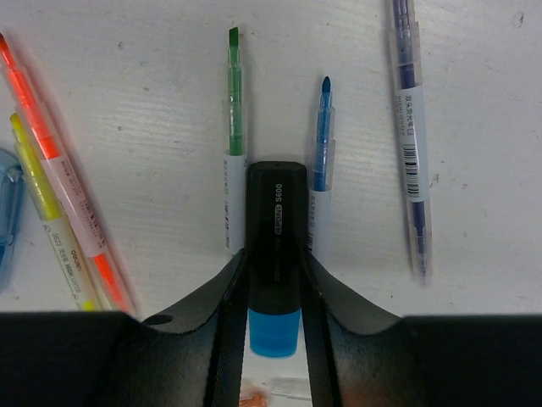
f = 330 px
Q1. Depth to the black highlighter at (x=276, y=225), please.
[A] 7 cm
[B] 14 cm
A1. B

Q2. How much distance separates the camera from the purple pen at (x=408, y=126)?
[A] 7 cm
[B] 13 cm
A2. B

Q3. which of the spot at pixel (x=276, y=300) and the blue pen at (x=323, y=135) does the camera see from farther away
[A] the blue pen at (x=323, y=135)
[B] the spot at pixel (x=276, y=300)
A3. B

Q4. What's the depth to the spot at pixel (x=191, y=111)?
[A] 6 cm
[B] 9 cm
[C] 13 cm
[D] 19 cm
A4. C

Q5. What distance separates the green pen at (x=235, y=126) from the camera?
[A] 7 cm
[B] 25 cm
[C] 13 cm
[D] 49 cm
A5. C

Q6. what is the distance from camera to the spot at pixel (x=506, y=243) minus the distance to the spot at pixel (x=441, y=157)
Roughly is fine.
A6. 2 cm

